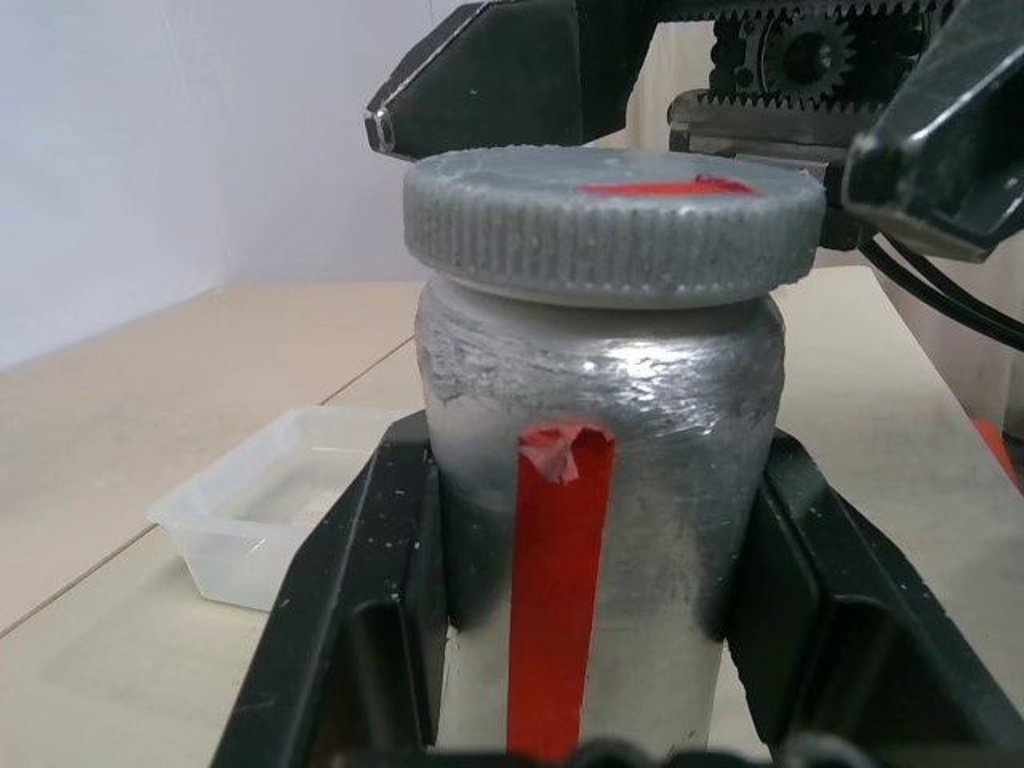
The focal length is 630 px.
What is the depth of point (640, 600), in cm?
7.0
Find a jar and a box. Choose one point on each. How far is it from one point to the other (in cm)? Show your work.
Jar: at (600, 482), depth ≈ 6.2 cm
Box: at (280, 500), depth ≈ 31.6 cm
Gap in the image plane ≈ 13.5 cm
Depth gap = 31.6 - 6.2 = 25.4 cm
Total distance = √(gap in the image plane² + depth gap²) = √(13.5² + 25.4²) = 28.8 cm
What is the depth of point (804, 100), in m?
0.103
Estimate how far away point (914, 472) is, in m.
0.290
